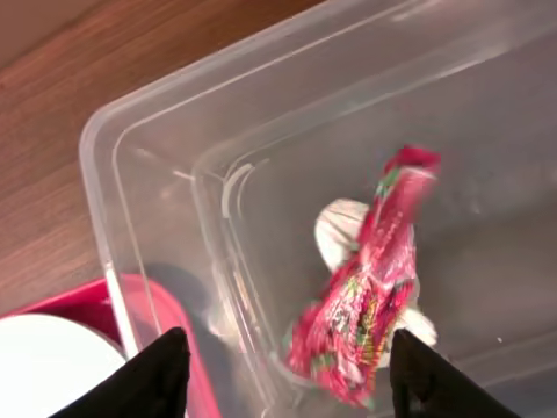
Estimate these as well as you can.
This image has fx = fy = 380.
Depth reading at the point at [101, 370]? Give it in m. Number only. 0.241
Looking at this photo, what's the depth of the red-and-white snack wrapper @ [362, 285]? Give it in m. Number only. 0.172
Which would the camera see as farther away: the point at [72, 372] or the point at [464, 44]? point at [72, 372]
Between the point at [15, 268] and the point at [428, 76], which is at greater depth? point at [15, 268]
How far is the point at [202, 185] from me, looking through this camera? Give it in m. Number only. 0.245
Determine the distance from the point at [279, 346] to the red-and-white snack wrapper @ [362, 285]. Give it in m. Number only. 0.089
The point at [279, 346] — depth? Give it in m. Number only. 0.234
